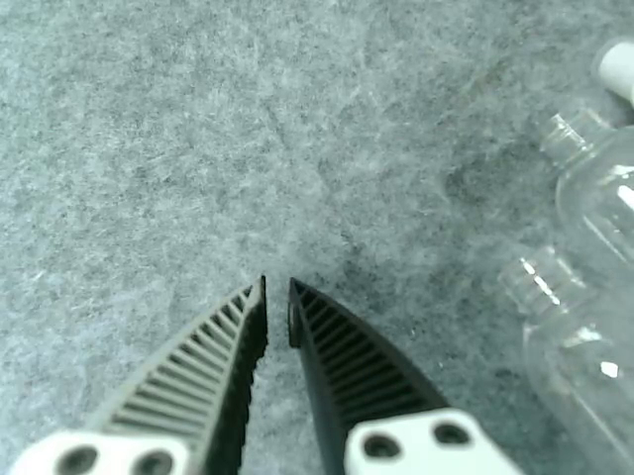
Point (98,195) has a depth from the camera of 16.4 centimeters.
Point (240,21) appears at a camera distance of 16.6 centimeters.
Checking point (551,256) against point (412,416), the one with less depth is point (412,416).
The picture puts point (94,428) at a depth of 7.7 centimeters.
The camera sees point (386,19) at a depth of 16.2 centimeters.
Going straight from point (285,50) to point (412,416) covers 13.3 centimeters.
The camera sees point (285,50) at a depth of 16.4 centimeters.
